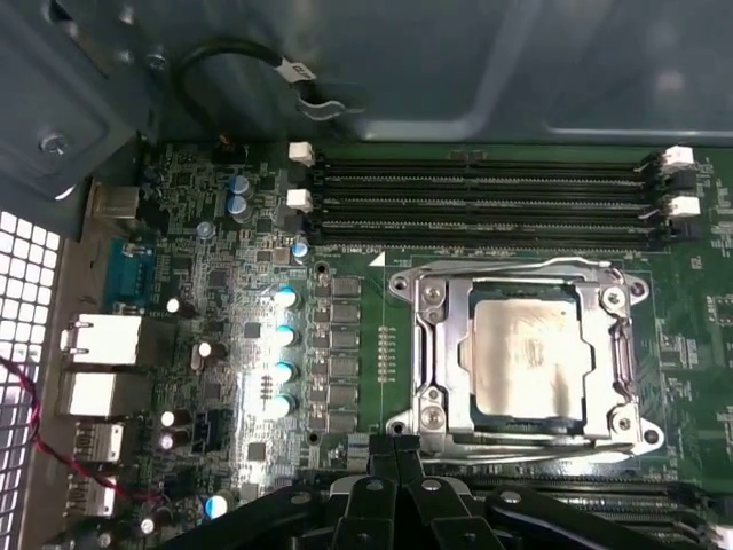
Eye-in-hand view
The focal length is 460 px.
### I need the actual distance from point [479, 379] to point [94, 338], not the on-screen one.
[a] 28.1 centimeters
[b] 13.6 centimeters
[b]

### Measure how far point [699, 309] and the cpu cover located at [442, 351] are from each other.
[a] 10.4 centimeters
[b] 16.0 centimeters
[a]

### Where along the depth axis is the cpu cover located at [442, 351], counting from the camera?
[a] 17.2 centimeters
[b] 77.5 centimeters
[c] 36.5 centimeters
[d] 8.1 centimeters
[a]

### how far apart point [549, 165] and point [457, 418]
[a] 5.1 centimeters
[b] 11.0 centimeters
[b]

### Point [182, 225] vs point [94, 338], which is nearer the lens?
[a] point [182, 225]
[b] point [94, 338]
[b]

### From this vantage point, how far off is point [479, 379]?
[a] 10.8 centimeters
[b] 16.8 centimeters
[b]

